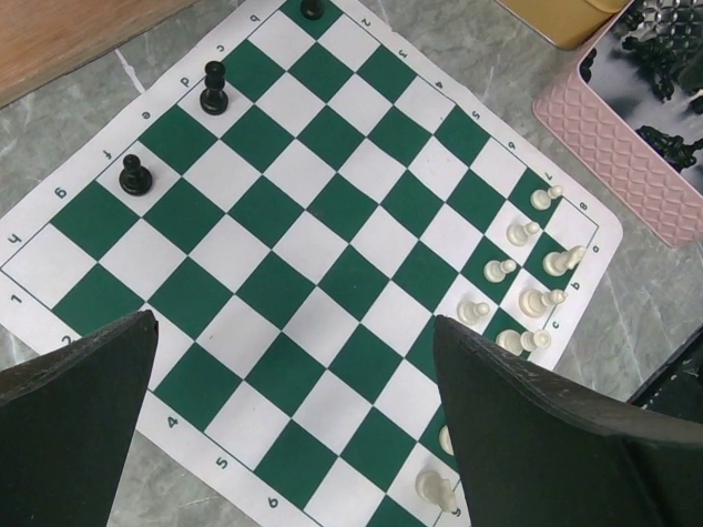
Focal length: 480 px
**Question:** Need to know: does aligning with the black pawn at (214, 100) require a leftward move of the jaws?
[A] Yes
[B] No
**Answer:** [A] Yes

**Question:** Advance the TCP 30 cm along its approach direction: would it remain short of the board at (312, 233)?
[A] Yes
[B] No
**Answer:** [B] No

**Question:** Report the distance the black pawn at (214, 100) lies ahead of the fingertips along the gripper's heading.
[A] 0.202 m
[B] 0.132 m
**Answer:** [A] 0.202 m

